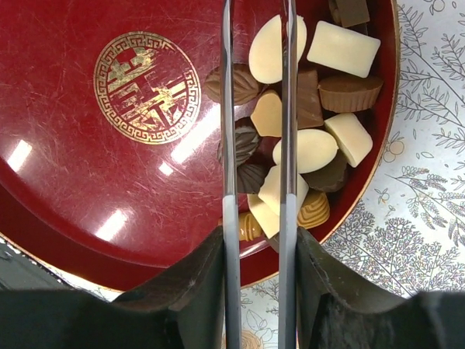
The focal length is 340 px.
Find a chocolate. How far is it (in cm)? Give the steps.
Pixel: (349, 92)
Edge pixels: (320, 93), (378, 93)
Size in the image = 378 - 320 = 58 px
Actual size ≈ 3.2 cm
Distance = focal length · actual size / size in the image = 340 · 3.2 / 58 = 18.8 cm
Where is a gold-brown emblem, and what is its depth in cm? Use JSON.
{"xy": [148, 93], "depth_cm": 21.6}
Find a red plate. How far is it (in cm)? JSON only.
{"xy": [73, 151], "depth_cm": 23.6}
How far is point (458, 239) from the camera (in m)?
0.253
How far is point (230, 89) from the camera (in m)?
0.133
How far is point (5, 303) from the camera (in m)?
0.034
